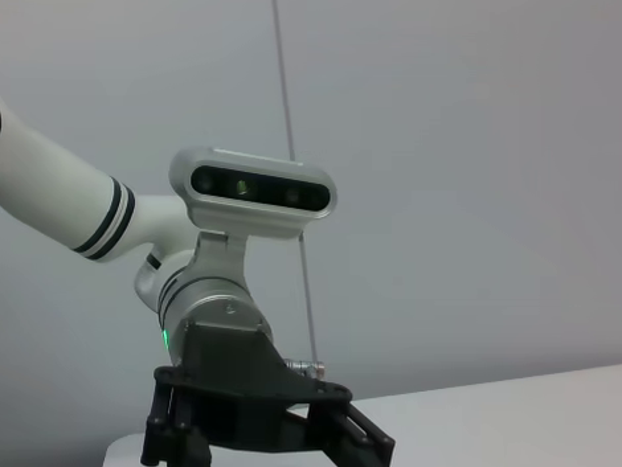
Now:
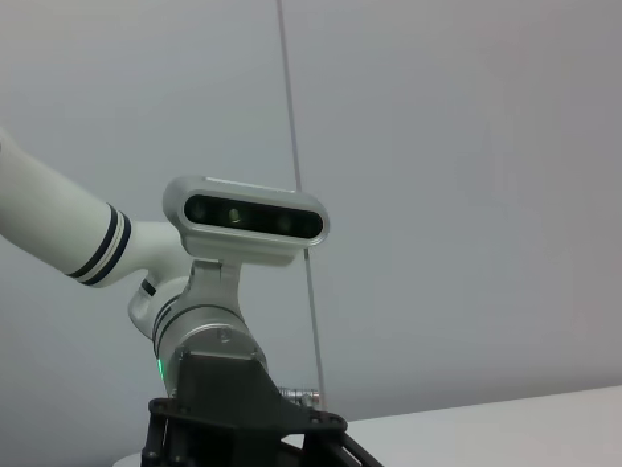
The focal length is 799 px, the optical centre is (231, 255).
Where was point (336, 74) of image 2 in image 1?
[335, 54]
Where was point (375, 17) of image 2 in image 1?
out of view
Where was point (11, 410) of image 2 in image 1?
[9, 391]
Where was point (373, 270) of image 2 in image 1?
[371, 251]
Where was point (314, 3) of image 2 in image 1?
out of view
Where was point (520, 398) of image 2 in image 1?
[517, 379]
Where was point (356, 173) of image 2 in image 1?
[355, 154]
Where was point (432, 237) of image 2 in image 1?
[430, 218]
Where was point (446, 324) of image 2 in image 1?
[444, 305]
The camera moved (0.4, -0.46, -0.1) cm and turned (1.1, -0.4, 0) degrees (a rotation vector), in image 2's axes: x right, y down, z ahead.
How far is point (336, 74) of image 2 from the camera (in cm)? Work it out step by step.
Same point in image 1: (335, 54)
Lens distortion: small
Without the rotation = (335, 54) rotated by (-1.1, 0.4, 0) degrees = (340, 70)
Shift in x = 340 − 336 = 4 px, too small to triangulate
Estimated depth ≈ 86.3 cm
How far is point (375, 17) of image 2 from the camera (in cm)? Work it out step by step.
Same point in image 1: out of view, so can't triangulate
Estimated depth ≈ 85.4 cm
